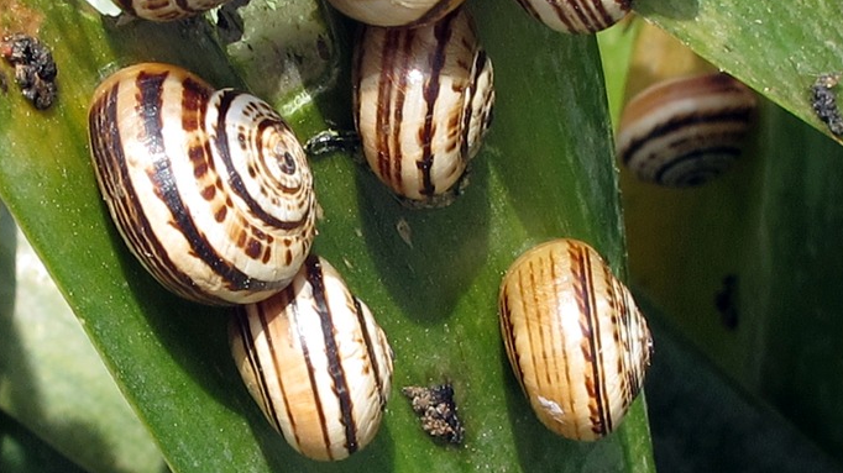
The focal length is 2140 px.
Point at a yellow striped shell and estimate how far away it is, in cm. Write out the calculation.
Pixel: (203, 184)
Edge pixels: (111, 77), (286, 283)
Size in the image = sqrt((286 - 111)^2 + (283 - 77)^2) = 270 px
Physical size ≈ 1.8 cm
Distance from the camera = focal length * physical size / size in the image = 2140 * 1.8 / 270 = 14.3 cm
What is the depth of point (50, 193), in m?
0.145
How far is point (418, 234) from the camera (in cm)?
16.1
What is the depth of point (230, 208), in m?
0.144
